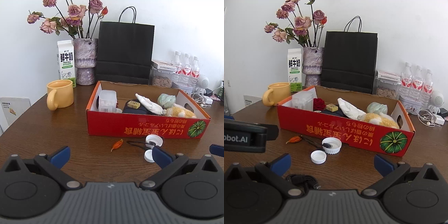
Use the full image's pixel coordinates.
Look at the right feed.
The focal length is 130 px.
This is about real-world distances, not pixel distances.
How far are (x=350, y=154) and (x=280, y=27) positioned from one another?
0.93 m

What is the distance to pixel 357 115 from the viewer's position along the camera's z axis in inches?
14.11

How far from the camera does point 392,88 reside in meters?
0.53

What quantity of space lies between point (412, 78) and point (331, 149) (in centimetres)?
54.8

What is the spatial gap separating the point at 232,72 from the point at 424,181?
1.69m

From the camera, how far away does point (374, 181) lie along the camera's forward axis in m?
0.20

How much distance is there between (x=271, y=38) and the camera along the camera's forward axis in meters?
0.77

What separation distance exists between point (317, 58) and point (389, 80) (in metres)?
0.36

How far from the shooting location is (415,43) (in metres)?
0.50

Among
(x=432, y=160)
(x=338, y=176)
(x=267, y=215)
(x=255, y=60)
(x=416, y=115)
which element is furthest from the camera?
(x=255, y=60)

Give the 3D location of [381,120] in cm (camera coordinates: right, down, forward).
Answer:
(10.5, 1.8, 27.9)

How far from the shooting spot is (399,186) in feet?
0.17

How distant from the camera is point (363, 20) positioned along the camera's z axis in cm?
54.5

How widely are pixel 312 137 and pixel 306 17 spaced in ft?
1.74

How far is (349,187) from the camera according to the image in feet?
0.60

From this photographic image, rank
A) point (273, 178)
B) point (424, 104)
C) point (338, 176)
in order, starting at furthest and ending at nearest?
point (424, 104)
point (338, 176)
point (273, 178)

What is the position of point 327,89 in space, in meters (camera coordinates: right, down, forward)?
(-0.030, -0.086, 0.486)

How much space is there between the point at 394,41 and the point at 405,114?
442 millimetres

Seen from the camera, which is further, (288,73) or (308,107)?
(288,73)

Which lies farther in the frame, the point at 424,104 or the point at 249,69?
the point at 249,69

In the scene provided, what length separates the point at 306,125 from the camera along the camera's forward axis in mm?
294

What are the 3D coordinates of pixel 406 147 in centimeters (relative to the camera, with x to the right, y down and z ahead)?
(15.6, 7.5, 24.2)

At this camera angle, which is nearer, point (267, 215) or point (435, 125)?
point (267, 215)
